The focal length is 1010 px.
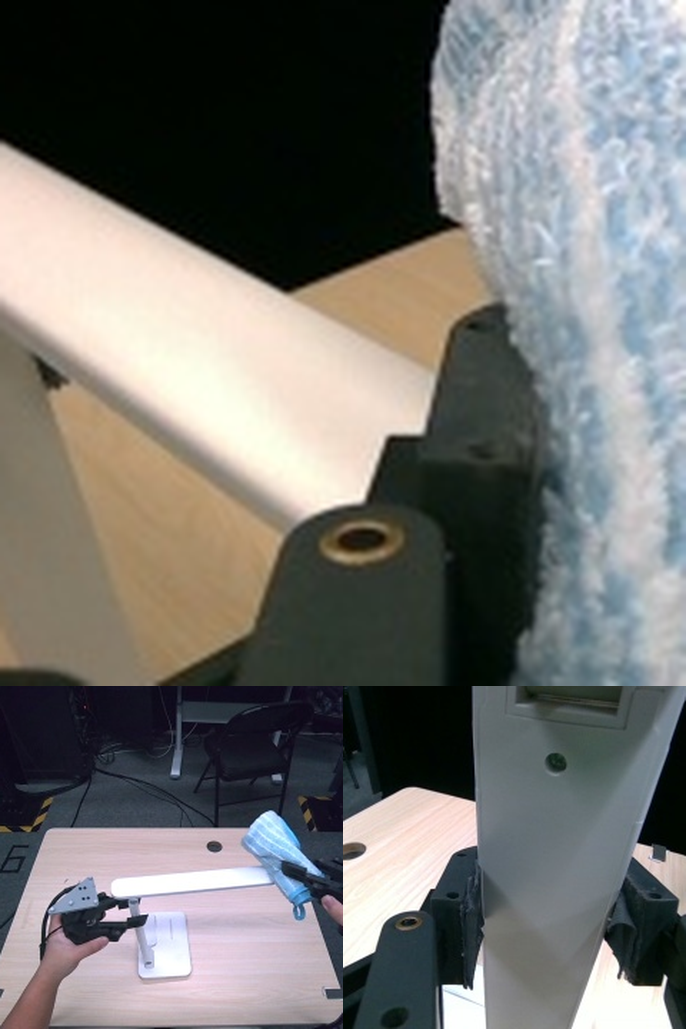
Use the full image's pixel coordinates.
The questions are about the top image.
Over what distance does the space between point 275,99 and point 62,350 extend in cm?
138.1

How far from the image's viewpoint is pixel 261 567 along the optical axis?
0.573 metres

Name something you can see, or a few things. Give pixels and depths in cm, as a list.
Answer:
- lamp [86, 280]: 19.9 cm

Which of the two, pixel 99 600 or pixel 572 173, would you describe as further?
pixel 99 600

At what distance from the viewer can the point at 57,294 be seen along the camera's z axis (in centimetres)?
19.7

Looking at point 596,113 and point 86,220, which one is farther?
point 86,220

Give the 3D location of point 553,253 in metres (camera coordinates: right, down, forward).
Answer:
(0.019, -0.008, 0.088)

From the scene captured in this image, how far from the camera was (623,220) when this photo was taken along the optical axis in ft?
0.280

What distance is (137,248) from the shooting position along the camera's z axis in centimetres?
20.6

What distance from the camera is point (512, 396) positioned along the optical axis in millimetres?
83

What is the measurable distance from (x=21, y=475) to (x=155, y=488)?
1.025ft

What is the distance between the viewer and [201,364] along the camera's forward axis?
17.0 cm

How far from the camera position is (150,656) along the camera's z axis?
1.751 feet

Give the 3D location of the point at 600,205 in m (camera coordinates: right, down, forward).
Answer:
(0.023, -0.012, 0.087)

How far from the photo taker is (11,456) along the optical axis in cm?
33.3

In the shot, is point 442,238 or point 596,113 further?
point 442,238

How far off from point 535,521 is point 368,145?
159.8 centimetres

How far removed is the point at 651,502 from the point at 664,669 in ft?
0.040
